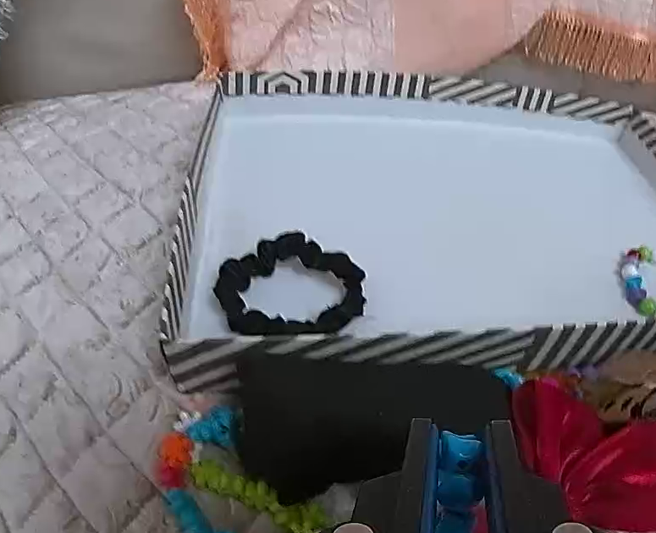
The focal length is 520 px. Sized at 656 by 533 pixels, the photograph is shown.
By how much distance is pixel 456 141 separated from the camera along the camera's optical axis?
1.154 ft

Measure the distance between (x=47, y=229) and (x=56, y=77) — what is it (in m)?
0.246

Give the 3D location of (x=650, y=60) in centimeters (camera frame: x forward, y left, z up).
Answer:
(40.6, -29.5, 21.1)

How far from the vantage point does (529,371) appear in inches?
8.49

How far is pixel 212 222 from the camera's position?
0.914 feet

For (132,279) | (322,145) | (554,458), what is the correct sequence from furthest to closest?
(322,145) > (132,279) > (554,458)

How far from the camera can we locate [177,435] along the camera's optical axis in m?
0.180

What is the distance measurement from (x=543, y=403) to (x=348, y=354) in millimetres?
74

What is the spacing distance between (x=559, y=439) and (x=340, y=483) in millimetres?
81

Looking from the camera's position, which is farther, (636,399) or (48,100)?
(48,100)

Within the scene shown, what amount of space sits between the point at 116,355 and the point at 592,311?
236 millimetres

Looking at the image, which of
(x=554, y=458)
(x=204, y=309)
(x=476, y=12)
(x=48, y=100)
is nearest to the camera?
(x=554, y=458)

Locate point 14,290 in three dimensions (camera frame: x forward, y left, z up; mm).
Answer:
(249, 174, -8)

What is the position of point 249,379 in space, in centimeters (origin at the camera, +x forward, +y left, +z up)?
(17.7, 2.8, -3.8)

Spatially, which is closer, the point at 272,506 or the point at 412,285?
the point at 272,506

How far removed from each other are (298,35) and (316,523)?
1.238 ft

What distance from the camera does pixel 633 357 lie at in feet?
0.596

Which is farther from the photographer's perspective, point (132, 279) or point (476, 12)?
point (476, 12)

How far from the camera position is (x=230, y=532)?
16.4 cm

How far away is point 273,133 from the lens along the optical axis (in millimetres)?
345

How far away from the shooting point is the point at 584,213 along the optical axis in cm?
30.4

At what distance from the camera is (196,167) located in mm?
269

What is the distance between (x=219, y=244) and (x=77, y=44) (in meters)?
0.317
